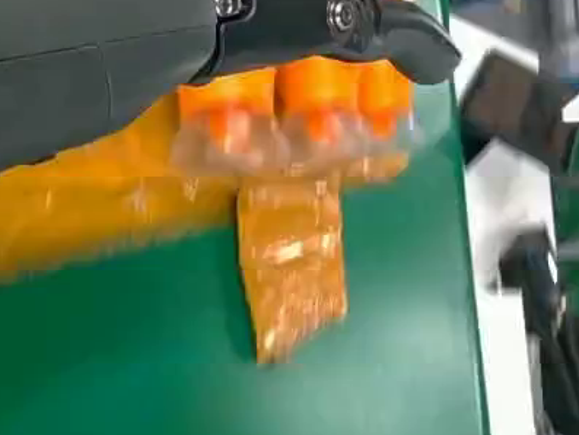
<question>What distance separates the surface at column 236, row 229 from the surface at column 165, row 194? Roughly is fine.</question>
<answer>~7cm</answer>
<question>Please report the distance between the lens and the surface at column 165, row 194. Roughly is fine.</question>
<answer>~35cm</answer>
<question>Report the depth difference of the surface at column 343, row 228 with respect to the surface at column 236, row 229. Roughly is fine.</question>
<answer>~11cm</answer>
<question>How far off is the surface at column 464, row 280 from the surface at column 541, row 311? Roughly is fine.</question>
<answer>~25cm</answer>
